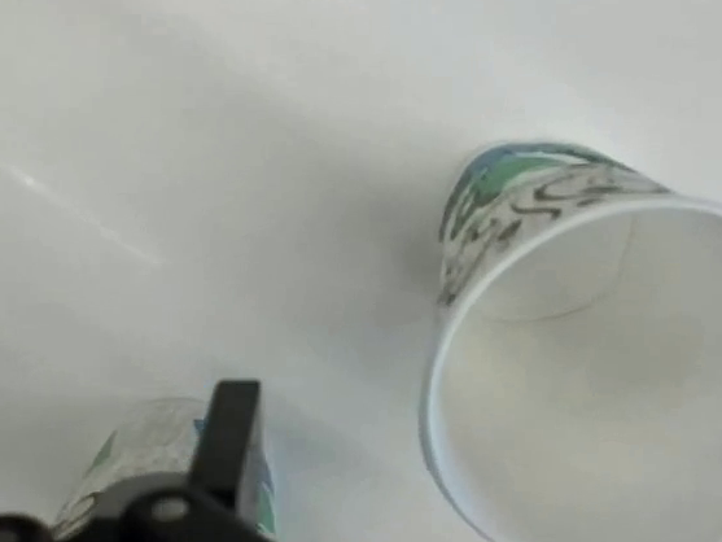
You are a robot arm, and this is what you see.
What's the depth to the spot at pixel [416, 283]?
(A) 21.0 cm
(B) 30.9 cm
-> B
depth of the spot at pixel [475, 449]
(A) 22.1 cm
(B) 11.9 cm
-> A
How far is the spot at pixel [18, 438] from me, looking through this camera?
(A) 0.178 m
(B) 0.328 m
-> B
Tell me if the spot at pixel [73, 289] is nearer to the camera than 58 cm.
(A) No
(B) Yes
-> B
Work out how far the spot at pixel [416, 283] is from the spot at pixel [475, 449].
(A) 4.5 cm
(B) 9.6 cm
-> B
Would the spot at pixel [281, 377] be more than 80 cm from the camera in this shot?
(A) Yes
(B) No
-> B
